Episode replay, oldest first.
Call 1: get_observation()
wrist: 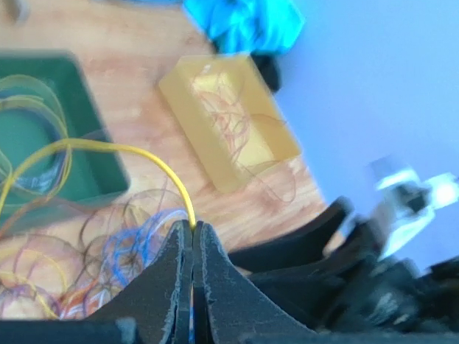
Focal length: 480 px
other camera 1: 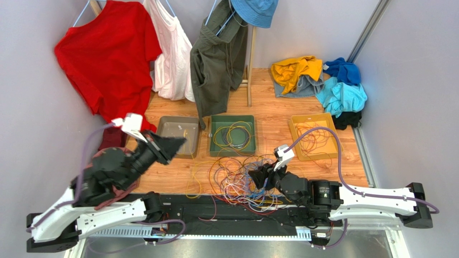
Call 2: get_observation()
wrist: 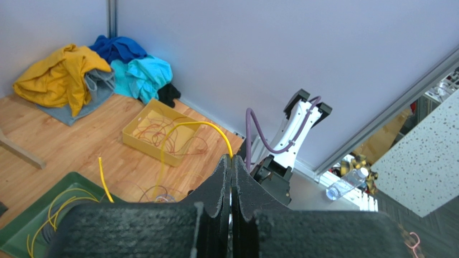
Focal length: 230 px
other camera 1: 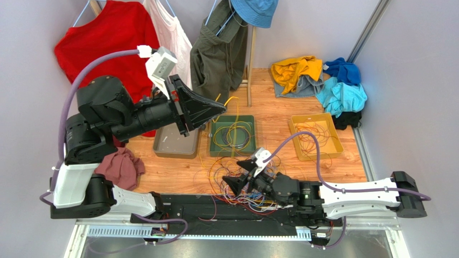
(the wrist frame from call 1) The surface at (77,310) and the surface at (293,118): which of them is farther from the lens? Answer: The surface at (293,118), I'd say.
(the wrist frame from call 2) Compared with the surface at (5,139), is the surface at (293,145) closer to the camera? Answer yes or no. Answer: yes
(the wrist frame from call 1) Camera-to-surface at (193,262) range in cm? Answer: About 10.7 cm from the camera.
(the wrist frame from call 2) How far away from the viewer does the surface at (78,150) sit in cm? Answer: Roughly 68.3 cm from the viewpoint.
